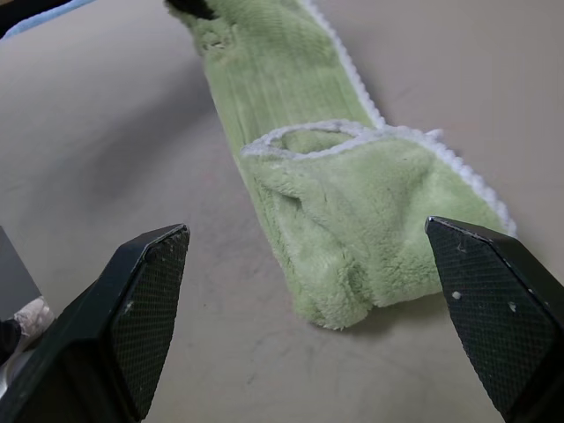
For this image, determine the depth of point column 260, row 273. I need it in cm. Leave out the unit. 20.2
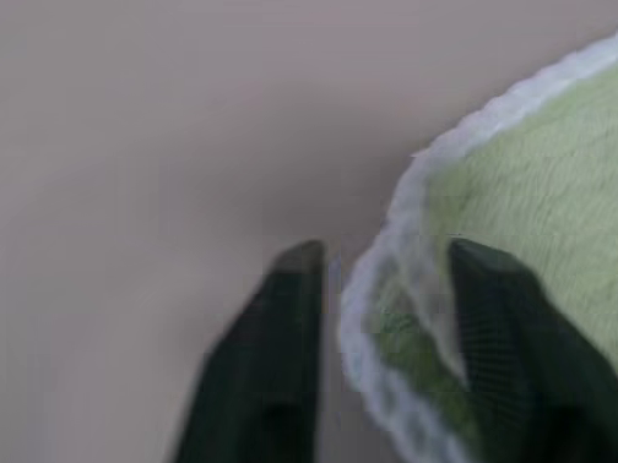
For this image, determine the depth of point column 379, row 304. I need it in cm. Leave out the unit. 11.1
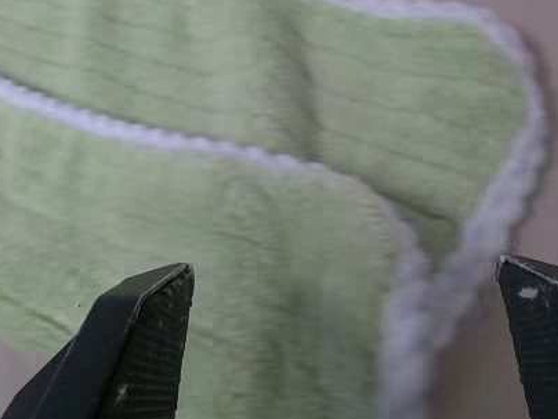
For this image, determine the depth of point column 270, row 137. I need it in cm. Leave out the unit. 14.5
